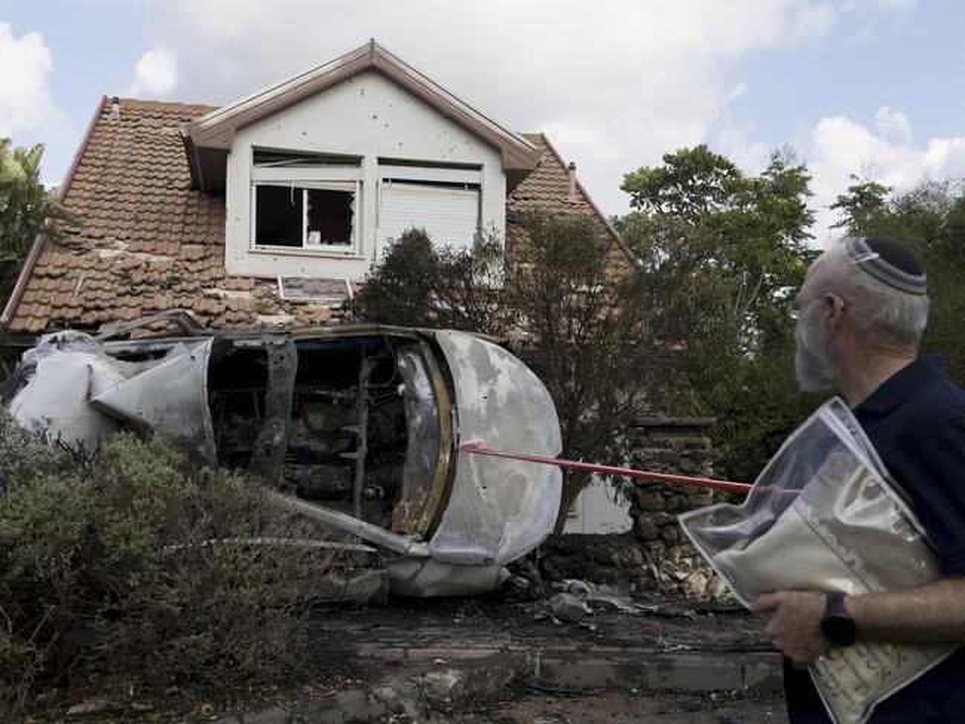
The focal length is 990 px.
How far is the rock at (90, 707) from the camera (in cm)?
434.0
